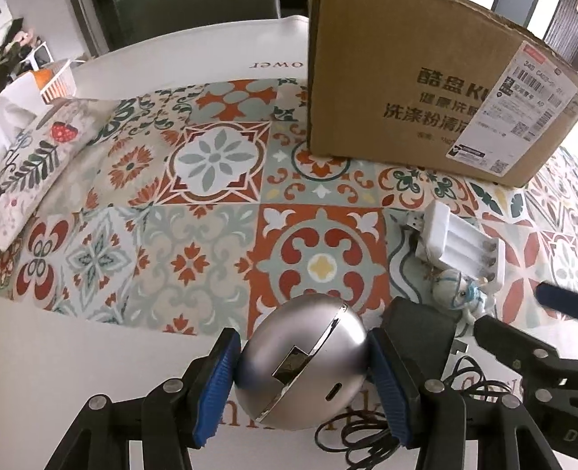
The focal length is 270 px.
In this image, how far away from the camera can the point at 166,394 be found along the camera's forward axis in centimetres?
6.7

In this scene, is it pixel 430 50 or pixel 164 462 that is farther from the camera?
pixel 430 50

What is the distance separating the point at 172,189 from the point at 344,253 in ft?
0.497

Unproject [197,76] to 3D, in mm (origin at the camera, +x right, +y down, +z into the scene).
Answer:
(-127, -219, 316)

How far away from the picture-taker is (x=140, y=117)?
0.278 metres

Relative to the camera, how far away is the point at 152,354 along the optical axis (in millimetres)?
154

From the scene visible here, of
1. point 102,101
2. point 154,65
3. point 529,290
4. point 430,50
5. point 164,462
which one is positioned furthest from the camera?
point 154,65

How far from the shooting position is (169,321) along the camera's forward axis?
0.542 ft

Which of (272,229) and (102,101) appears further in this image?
(102,101)

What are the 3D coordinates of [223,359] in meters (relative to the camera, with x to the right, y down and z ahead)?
(-0.024, 0.045, 0.090)

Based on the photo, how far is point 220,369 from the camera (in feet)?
0.280

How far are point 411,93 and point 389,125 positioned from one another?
33mm

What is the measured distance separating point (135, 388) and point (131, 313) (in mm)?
54

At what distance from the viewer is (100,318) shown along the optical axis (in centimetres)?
16.5

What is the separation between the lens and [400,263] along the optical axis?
18.1 cm

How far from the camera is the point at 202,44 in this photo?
0.384m

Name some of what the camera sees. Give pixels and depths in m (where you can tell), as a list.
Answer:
- patterned pillow [35, 158]
- white basket [55, 83]
- tiled mat [199, 238]: 0.194 m
- silver egg-shaped gadget [302, 363]: 0.092 m
- white table [93, 363]: 0.149 m
- big cardboard box [435, 91]: 0.150 m

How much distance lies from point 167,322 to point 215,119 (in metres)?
0.203
